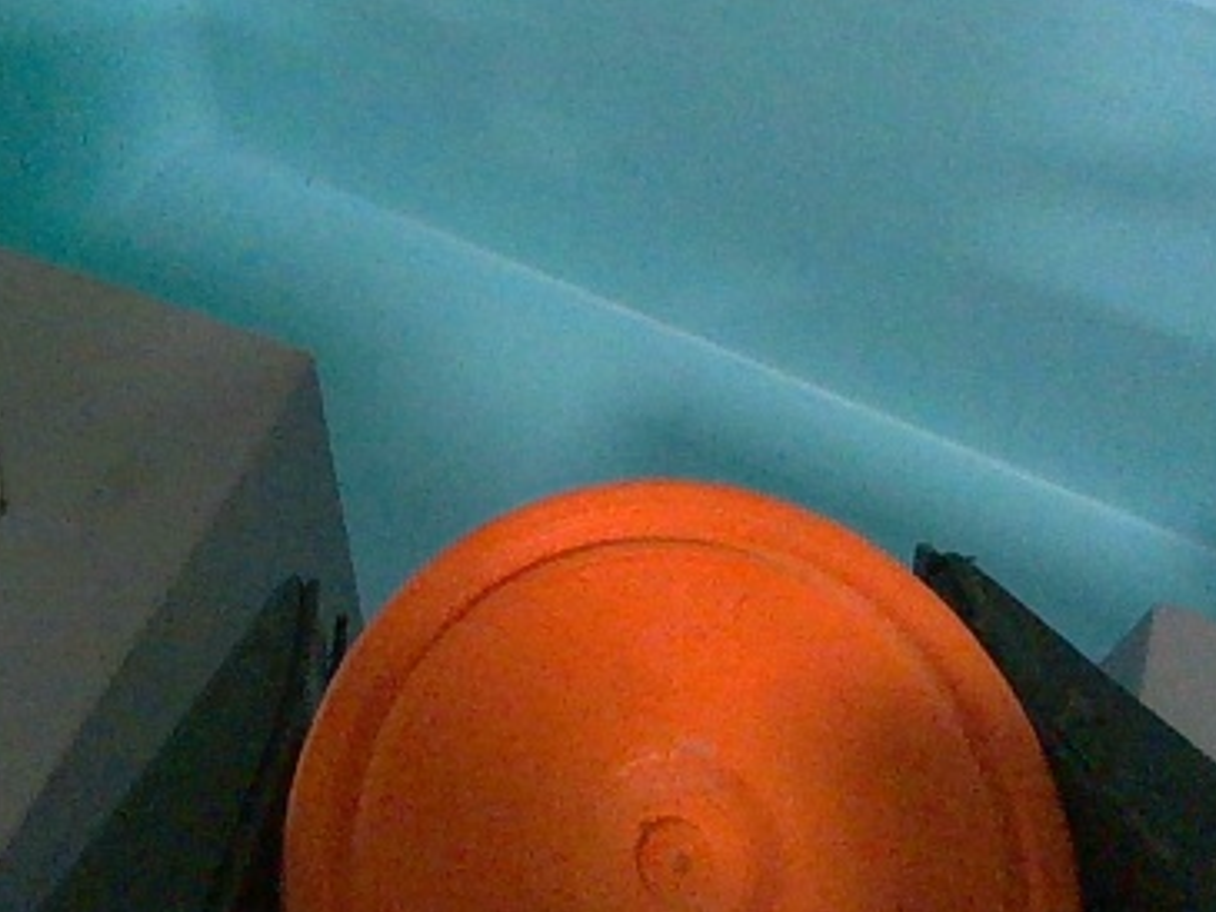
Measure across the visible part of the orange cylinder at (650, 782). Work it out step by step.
Actual size ≈ 4.4 cm
Edges: (294, 782), (1051, 782)
Size in the image = 1051 − 294 = 757 px
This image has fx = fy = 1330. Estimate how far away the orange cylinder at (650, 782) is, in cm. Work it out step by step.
Depth = focal length × actual size / size in the image = 1330 × 4.4 / 757 = 7.7 cm
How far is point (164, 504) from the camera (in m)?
0.145
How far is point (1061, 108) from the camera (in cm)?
19.5
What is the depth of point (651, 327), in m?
0.270
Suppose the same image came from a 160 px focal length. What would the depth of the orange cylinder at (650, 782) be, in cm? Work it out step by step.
Depth = focal length × actual size / size in the image = 160 × 4.4 / 757 = 0.9 cm
